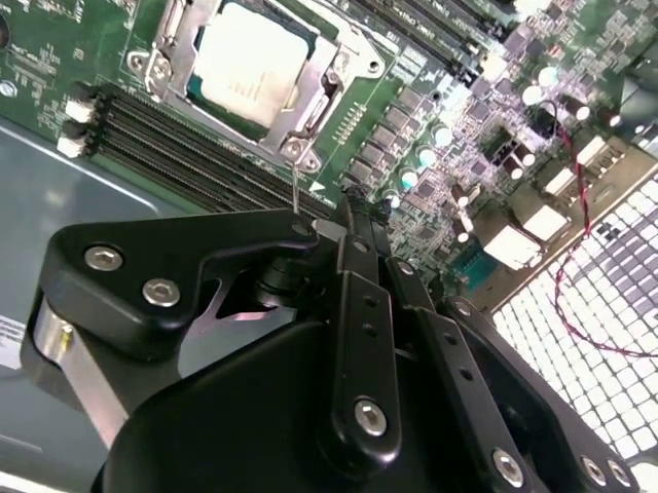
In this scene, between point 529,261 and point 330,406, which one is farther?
point 529,261

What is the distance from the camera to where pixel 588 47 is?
174 mm

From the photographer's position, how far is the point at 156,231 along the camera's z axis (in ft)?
0.278

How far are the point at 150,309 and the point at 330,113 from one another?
14.5 cm

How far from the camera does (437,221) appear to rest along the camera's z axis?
0.737ft

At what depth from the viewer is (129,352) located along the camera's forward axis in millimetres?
69

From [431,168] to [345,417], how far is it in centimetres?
16.9

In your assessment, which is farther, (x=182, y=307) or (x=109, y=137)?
(x=109, y=137)

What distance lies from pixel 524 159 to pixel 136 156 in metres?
0.194

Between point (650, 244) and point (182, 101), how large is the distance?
0.679 ft

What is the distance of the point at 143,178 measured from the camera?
219 millimetres

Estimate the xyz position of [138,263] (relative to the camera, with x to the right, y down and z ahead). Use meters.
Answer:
(-0.035, 0.004, 0.075)

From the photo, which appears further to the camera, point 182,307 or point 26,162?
point 26,162

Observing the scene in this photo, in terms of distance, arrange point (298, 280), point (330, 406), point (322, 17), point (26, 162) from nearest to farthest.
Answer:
point (330, 406) → point (298, 280) → point (322, 17) → point (26, 162)

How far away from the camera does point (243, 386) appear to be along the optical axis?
6.6 centimetres

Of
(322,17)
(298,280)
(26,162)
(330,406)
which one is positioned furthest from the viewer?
(26,162)

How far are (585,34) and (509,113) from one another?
0.041 meters

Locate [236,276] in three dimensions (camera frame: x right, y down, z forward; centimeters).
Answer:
(-2.4, 0.9, 10.8)

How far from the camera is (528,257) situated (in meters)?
0.199

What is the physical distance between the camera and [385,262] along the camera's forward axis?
0.124 metres

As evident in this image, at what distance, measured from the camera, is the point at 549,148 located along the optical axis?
0.647 feet

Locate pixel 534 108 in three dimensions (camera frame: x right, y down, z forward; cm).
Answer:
(9.6, -6.3, 18.8)

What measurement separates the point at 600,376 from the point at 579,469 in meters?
0.088
